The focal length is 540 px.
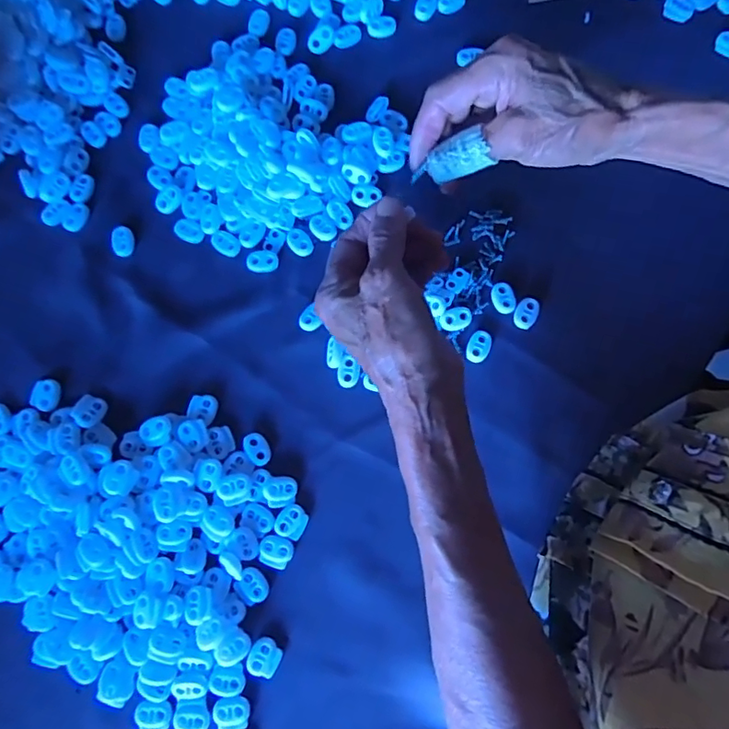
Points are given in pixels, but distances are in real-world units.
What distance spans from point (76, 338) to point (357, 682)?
0.973 feet

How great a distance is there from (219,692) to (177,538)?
0.096 metres

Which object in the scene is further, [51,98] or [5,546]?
[51,98]

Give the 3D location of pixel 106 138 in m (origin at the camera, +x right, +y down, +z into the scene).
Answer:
(-0.196, -0.172, 0.409)

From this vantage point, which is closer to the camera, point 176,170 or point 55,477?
point 55,477

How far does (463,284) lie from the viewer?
381mm

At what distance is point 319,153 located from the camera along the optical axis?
391 mm

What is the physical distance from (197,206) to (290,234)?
7.1 centimetres

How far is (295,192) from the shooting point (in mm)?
388

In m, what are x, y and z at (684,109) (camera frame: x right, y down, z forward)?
(0.161, -0.128, 0.271)

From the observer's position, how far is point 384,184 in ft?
1.308

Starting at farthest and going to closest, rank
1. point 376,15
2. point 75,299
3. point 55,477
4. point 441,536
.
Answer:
point 376,15, point 75,299, point 55,477, point 441,536

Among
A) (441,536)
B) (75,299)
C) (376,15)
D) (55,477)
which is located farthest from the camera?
(376,15)

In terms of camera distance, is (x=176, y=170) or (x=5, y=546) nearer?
(x=5, y=546)

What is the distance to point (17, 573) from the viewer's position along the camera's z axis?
1.124 ft

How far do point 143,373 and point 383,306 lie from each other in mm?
194

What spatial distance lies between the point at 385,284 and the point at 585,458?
19.2cm

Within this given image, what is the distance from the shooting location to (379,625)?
342mm

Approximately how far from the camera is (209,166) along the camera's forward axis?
0.390m

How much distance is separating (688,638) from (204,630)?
0.260 metres

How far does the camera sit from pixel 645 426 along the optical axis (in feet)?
1.154

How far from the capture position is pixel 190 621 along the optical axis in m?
0.330

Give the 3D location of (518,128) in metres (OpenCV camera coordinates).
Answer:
(0.078, -0.120, 0.274)
